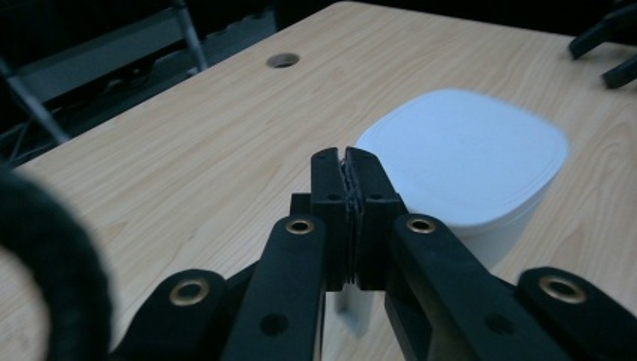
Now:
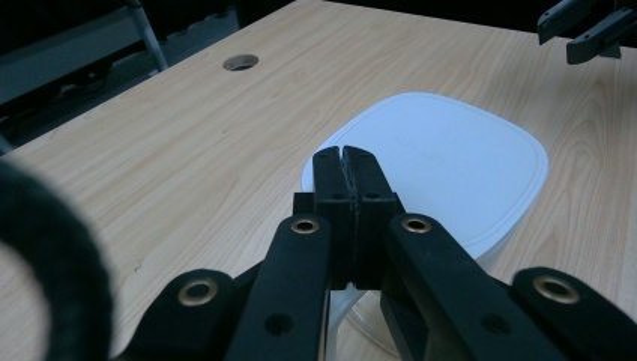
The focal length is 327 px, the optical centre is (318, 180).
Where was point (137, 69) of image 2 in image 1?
[178, 67]
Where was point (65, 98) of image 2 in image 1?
[112, 92]
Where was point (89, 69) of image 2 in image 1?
[134, 66]
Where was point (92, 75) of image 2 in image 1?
[136, 71]
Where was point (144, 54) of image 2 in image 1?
[184, 53]
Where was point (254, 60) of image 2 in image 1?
[295, 59]
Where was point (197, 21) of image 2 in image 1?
[235, 22]
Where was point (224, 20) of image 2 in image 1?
[261, 21]
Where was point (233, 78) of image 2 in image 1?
[275, 76]
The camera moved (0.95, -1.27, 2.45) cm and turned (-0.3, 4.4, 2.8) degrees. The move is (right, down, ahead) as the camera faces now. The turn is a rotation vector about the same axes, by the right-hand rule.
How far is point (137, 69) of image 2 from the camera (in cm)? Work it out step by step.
Match in image 1: (178, 67)
Lens distortion: small
With the camera's turn undone = (178, 67) rotated by (0.3, -4.4, -2.8) degrees = (141, 69)
Parallax in x = 141 - 137 = 4 px, too small to triangulate
Depth by eye ≈ 179.9 cm
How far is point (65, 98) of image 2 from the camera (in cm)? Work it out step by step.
Match in image 1: (112, 92)
Lens distortion: small
With the camera's turn undone = (112, 92) rotated by (0.3, -4.4, -2.8) degrees = (70, 97)
Parallax in x = 70 - 65 = 5 px, too small to triangulate
Depth by eye ≈ 166.0 cm
